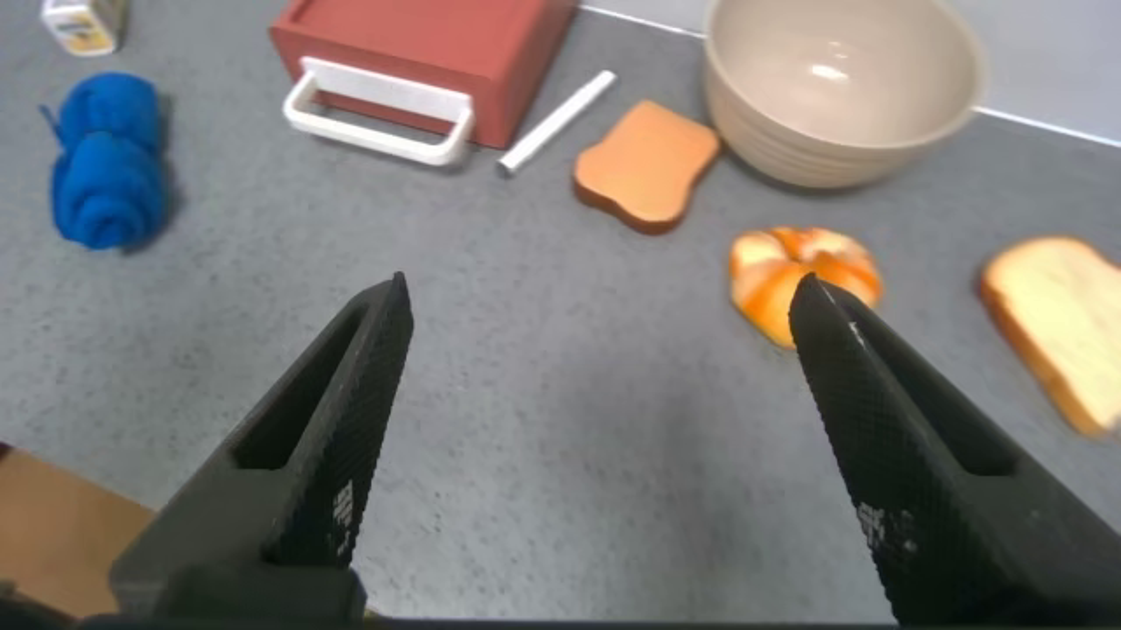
Distance of the handle at 442,104 from the lens?
~44.8 cm

How much is the width of the handle at 442,104?
~6.3 cm

